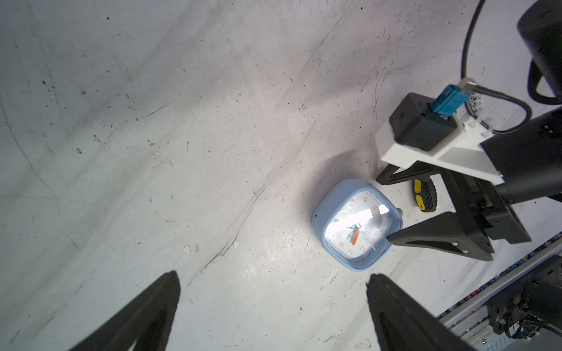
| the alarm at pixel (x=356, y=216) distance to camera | 0.239 m. |
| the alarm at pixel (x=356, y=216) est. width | 0.099 m. |
